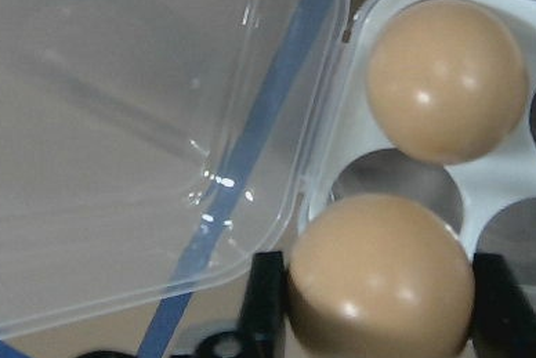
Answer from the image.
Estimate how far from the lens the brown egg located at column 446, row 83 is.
Around 15.5 cm.
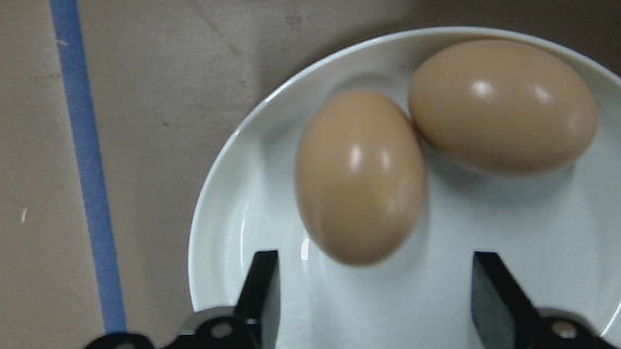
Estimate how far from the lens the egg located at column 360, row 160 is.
Around 15.4 cm.
